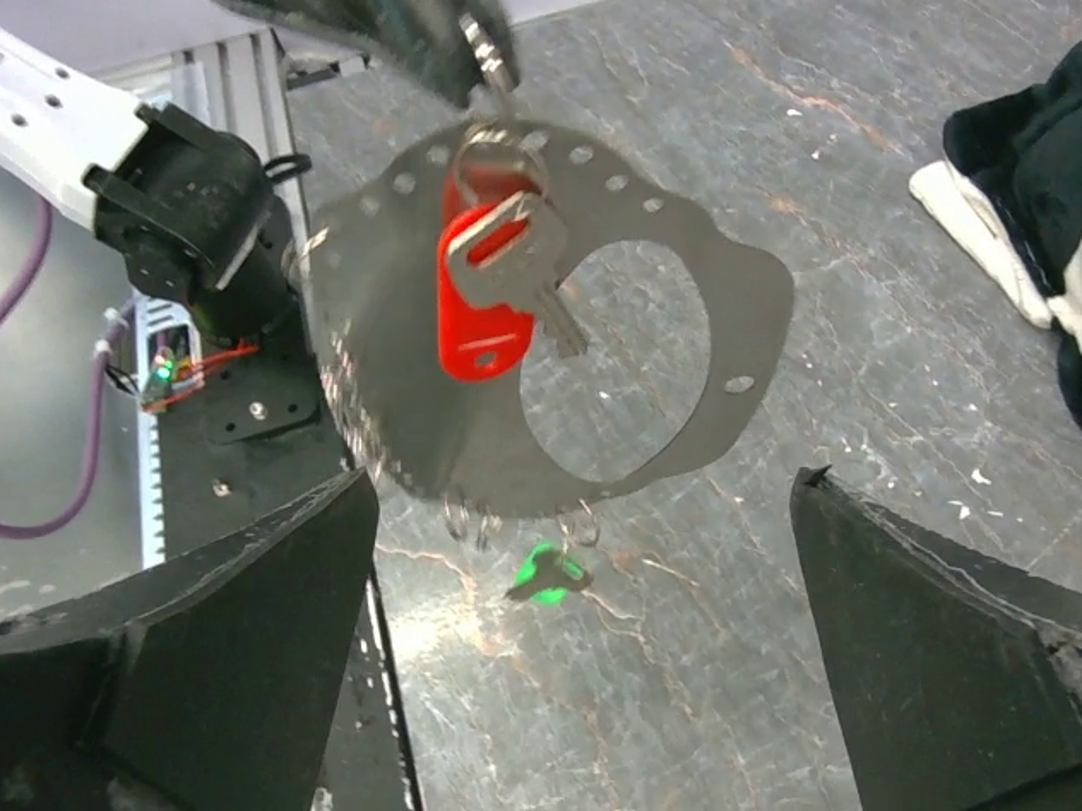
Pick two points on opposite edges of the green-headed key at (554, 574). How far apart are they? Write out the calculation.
Real size ≈ 3.1 cm
Edges: (533, 601), (569, 557)
Apparent size = √((569 - 533)² + (601 - 557)²) = 57 px
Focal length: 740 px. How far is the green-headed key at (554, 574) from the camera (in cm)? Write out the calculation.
Distance from the camera = focal length × real size / apparent size = 740 × 3.1 / 57 = 40.2 cm
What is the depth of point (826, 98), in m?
0.579
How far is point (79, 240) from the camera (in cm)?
55.3
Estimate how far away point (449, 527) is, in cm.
43.3
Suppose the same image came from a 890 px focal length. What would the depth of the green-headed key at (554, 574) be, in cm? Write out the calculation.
Distance from the camera = focal length × real size / apparent size = 890 × 3.1 / 57 = 48.4 cm
